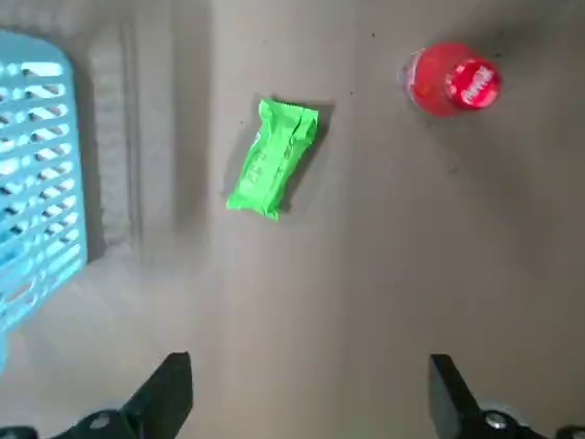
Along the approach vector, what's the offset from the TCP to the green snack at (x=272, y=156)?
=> about 247 mm
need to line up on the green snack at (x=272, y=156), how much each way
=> left by 53 mm, up by 84 mm
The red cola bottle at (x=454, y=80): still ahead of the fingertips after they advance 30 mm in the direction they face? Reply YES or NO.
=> YES
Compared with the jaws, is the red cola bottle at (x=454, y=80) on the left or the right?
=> right
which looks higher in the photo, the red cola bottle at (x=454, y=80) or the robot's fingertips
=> the red cola bottle at (x=454, y=80)
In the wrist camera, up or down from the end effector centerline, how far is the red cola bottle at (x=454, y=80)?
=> up by 121 mm
